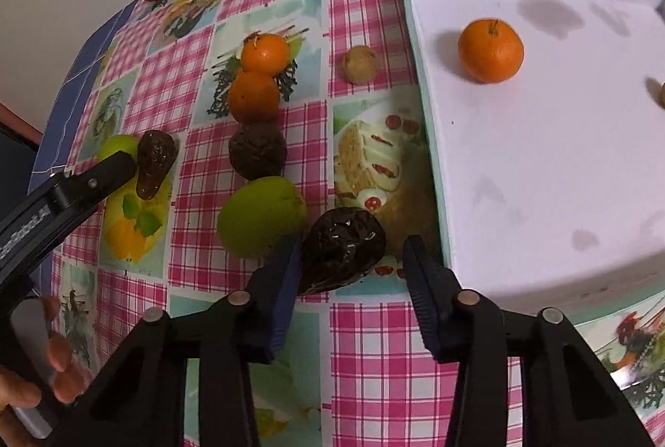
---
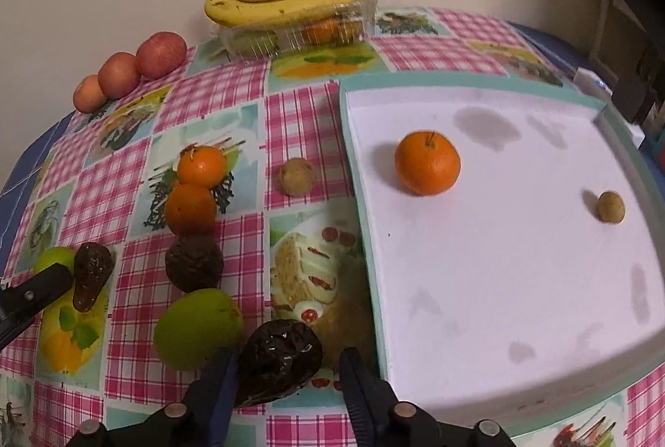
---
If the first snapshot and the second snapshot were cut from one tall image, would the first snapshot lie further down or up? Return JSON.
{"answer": "down"}
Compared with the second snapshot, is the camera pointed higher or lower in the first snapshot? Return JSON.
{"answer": "lower"}
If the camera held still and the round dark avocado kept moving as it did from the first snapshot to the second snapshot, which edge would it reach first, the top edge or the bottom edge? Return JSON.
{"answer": "the bottom edge"}
